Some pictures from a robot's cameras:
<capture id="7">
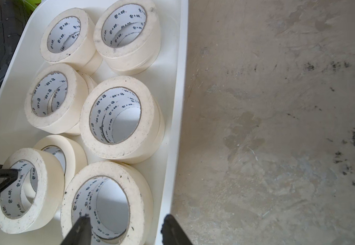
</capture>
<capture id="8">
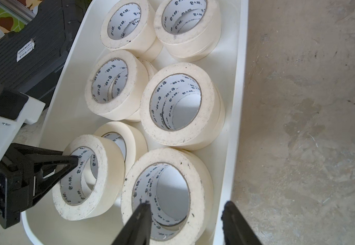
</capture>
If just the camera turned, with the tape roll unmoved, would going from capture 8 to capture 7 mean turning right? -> yes
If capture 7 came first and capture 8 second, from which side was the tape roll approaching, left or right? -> left
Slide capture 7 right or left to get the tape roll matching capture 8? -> right
